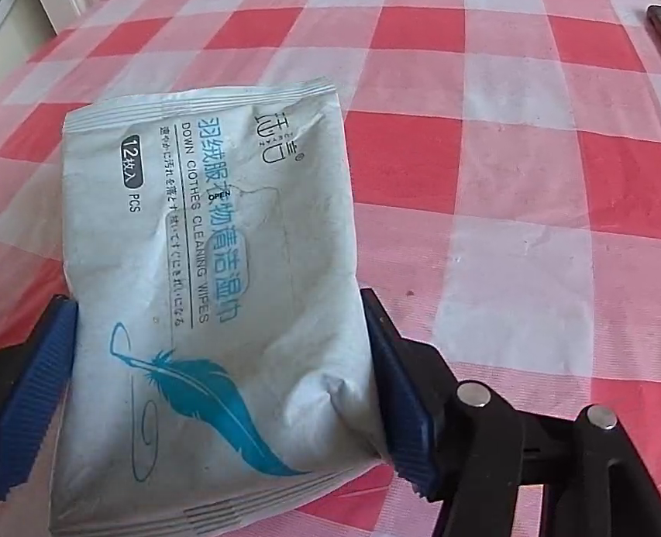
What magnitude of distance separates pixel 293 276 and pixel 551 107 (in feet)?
0.534

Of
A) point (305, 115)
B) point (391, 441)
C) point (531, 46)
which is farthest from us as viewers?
point (531, 46)

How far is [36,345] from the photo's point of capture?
8.6cm

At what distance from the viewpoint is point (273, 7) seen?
0.975 feet

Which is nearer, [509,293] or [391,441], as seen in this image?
[391,441]

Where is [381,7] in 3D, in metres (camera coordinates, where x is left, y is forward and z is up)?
(-0.041, 0.275, 0.165)

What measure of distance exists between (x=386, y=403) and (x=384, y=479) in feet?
0.141

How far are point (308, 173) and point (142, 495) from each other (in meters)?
0.094

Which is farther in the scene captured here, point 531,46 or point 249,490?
point 531,46

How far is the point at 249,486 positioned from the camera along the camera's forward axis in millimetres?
95

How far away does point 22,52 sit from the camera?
0.508 meters

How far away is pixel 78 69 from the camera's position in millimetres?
293

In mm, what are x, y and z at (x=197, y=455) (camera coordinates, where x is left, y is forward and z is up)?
(27, 98, -43)

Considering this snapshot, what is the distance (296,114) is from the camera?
0.473 ft

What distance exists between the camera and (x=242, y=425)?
0.098 meters

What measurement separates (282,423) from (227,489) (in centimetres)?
2.0

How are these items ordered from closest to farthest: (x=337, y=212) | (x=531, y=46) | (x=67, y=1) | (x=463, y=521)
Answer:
(x=463, y=521) → (x=337, y=212) → (x=531, y=46) → (x=67, y=1)

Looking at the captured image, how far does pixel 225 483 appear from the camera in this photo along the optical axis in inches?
3.73

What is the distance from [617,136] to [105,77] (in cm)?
31.3

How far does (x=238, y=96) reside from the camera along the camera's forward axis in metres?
0.149

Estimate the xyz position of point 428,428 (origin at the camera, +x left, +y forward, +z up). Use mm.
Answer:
(-19, 82, -29)

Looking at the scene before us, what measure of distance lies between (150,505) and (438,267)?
0.382 feet

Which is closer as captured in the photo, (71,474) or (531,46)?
(71,474)
